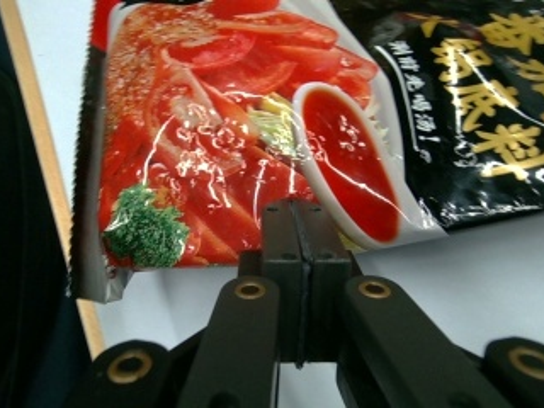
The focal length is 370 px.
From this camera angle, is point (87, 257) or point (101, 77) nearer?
point (87, 257)

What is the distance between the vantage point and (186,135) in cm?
14.1

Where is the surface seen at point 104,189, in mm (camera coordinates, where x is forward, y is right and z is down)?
(143, -66, -6)

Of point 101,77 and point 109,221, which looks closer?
point 109,221

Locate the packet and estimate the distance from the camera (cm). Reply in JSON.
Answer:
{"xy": [308, 119], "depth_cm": 14.4}

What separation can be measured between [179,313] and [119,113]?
0.317 ft

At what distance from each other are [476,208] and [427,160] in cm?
2.6

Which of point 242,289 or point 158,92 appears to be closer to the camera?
point 242,289

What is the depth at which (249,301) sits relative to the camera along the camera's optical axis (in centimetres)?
6.7

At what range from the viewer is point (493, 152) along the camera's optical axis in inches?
5.83

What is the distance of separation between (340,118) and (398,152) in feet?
0.086

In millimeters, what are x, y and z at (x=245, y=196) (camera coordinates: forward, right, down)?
(132, -10, -3)

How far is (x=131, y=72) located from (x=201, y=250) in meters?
0.090

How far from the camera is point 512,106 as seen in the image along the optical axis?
0.503 ft

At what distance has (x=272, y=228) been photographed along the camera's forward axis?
0.302 ft

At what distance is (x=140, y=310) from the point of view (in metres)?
0.180

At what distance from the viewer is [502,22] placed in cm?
17.3

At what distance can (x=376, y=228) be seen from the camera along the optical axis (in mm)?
136
